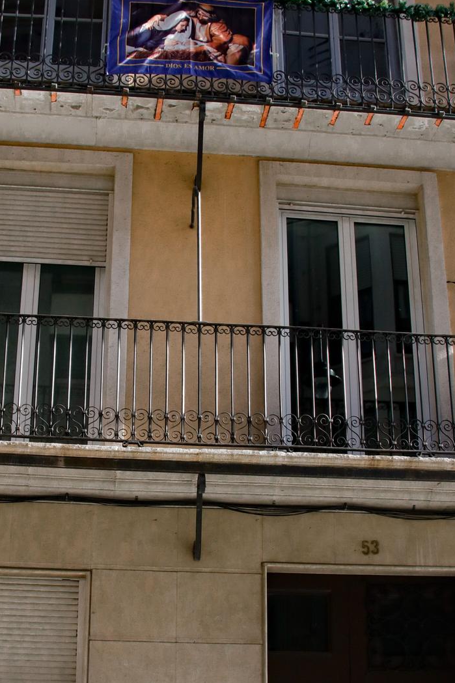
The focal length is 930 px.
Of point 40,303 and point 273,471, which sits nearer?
point 273,471

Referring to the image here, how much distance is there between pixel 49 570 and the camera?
23.9ft

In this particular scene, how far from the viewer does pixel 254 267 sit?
27.8 feet

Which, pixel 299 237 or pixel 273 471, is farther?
pixel 299 237

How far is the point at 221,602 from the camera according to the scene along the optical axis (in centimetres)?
735

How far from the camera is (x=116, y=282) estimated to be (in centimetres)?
816

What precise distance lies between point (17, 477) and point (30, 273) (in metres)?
2.14

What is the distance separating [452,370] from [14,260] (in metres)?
4.02

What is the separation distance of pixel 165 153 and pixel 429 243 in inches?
101

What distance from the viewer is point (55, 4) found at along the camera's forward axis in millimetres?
9308

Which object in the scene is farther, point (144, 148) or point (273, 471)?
point (144, 148)

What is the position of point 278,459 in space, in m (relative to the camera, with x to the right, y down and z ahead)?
(0.38, 0.89, 7.01)

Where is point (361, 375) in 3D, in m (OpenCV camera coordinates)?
(1.18, 0.31, 8.36)

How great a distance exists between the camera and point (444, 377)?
824cm

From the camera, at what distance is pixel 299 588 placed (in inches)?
306

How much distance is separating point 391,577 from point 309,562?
854 millimetres

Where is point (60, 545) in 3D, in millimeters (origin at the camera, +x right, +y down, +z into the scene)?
(-1350, 1652, 7331)

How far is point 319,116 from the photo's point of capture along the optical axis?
27.6ft

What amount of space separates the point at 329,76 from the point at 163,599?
514cm

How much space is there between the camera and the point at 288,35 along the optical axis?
376 inches

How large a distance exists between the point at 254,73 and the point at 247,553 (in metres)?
4.22
